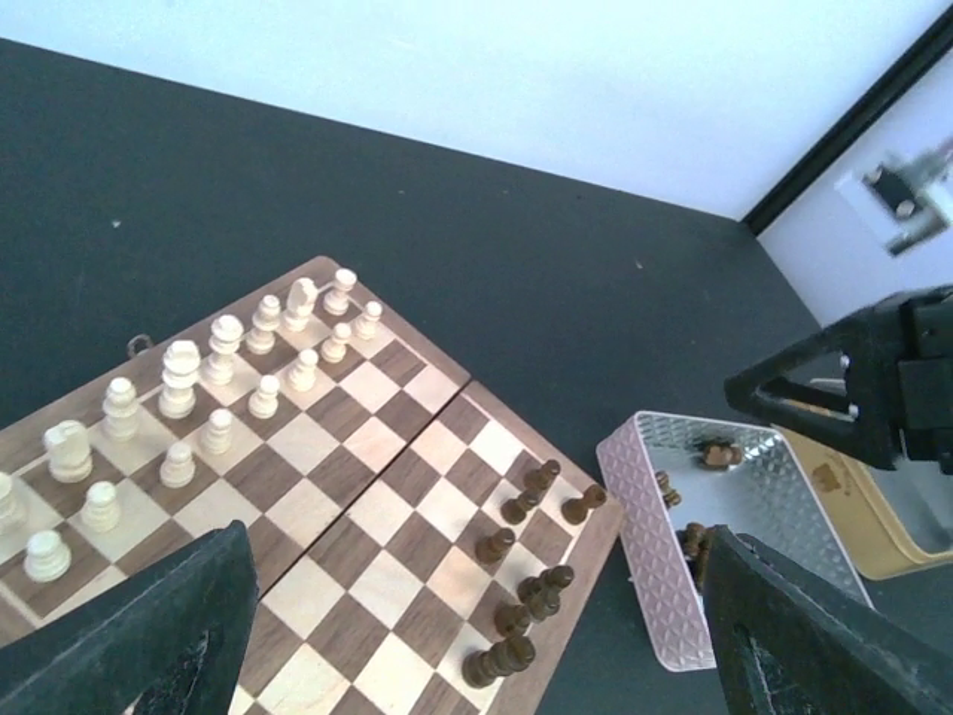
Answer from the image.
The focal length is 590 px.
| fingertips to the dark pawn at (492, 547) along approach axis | 18.4 centimetres |
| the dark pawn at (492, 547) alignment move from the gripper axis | 0.5 centimetres right, 16.9 centimetres down |
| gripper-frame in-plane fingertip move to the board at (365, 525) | 6.5 centimetres left, 14.7 centimetres down |
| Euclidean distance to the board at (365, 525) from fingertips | 23.9 centimetres |
